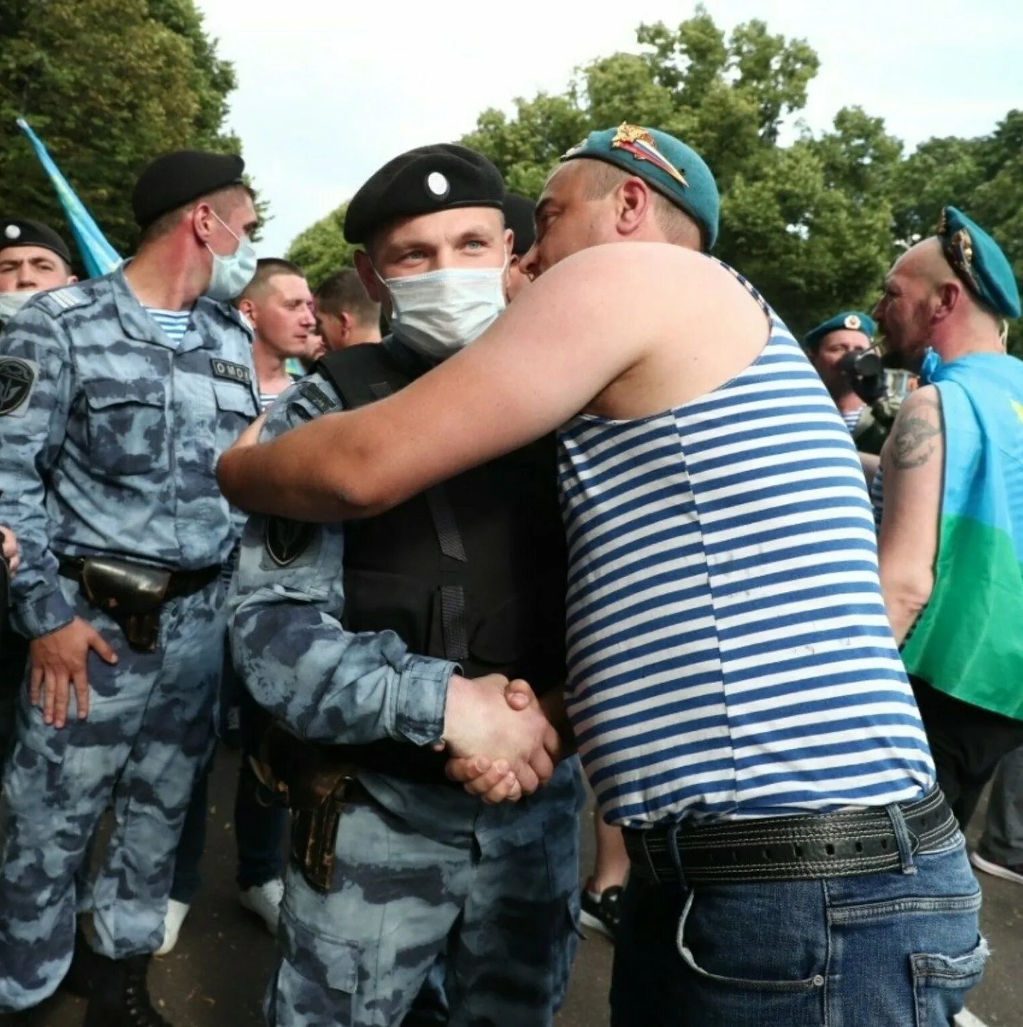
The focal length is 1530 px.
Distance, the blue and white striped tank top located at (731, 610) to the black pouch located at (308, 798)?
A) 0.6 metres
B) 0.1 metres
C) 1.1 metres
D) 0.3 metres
A)

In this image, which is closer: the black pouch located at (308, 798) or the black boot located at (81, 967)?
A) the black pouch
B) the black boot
A)

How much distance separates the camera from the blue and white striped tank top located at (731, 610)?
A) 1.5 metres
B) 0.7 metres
A)

